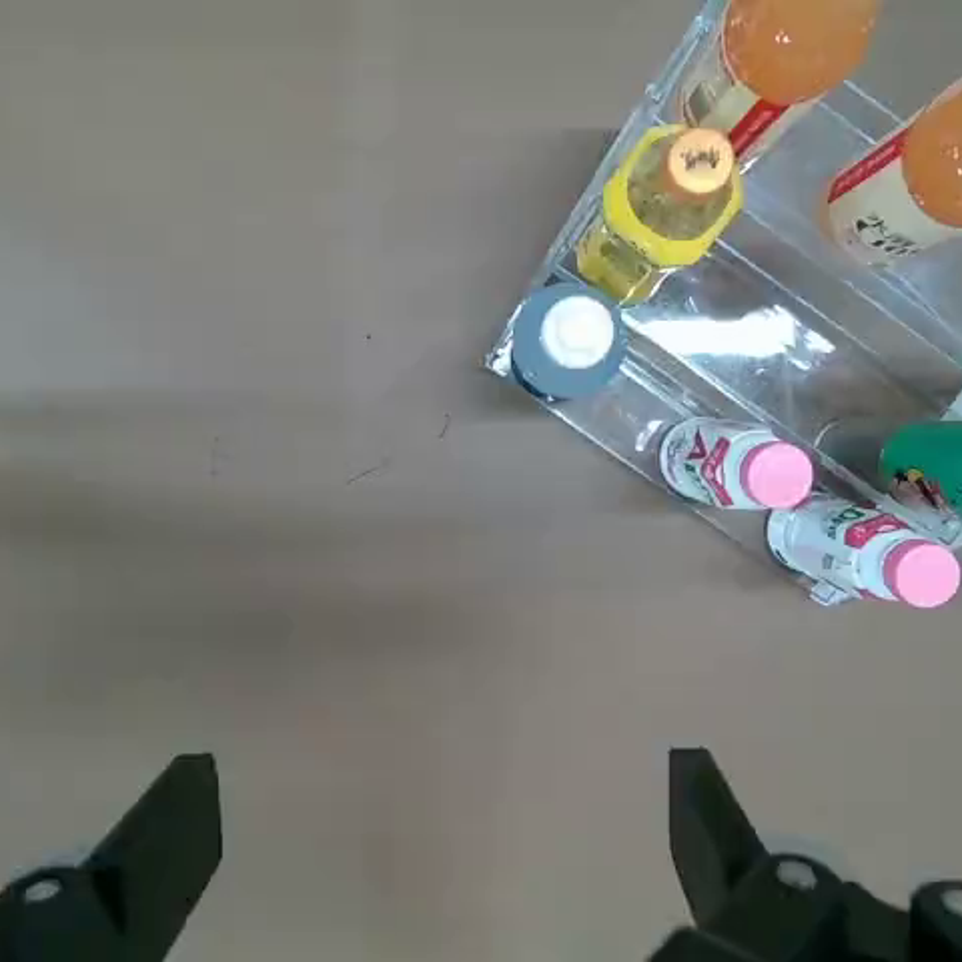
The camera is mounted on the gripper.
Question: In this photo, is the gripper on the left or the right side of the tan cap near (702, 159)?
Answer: left

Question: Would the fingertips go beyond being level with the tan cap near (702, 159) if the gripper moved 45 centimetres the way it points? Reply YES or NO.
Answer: YES

